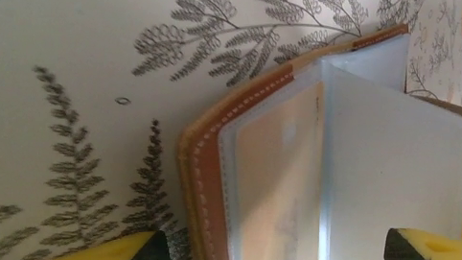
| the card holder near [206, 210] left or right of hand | Left |
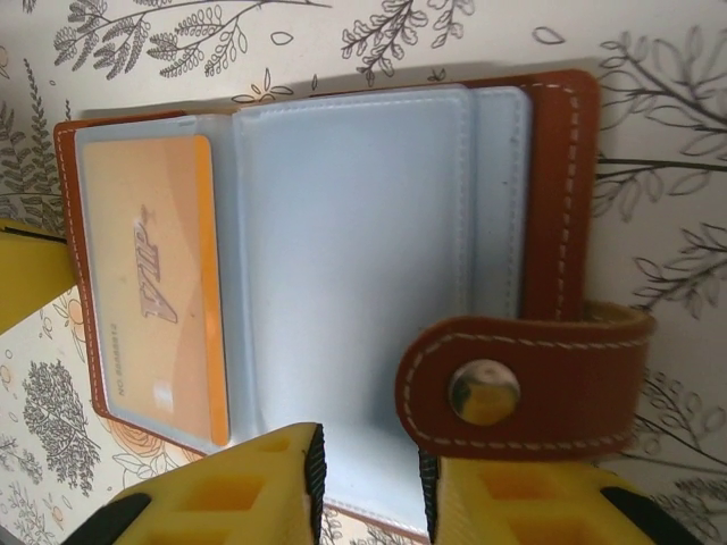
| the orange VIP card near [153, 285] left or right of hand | Left |
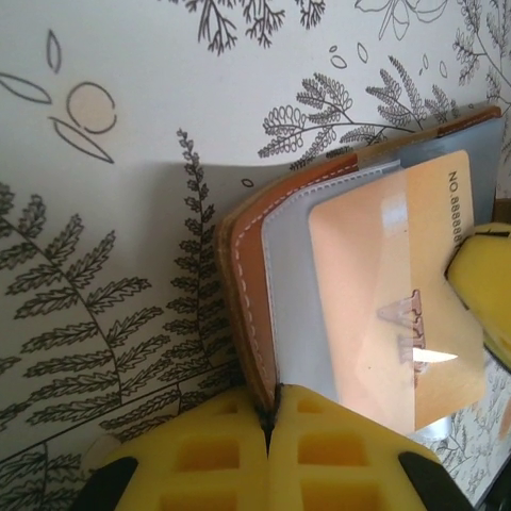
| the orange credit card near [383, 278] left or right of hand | Right |
